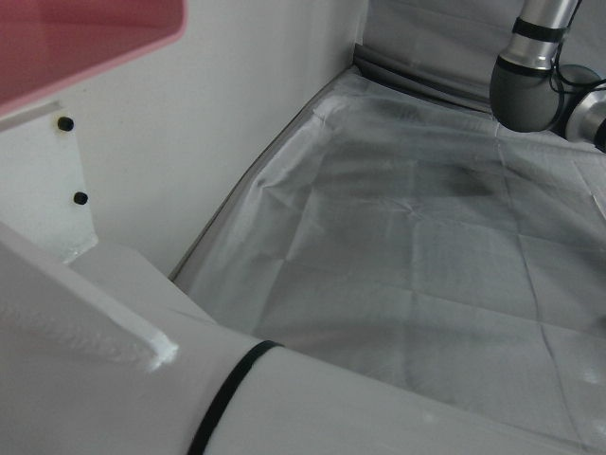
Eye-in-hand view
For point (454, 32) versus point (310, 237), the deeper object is point (454, 32).
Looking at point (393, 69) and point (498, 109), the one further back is point (393, 69).
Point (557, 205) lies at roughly 0.861 m from the camera.
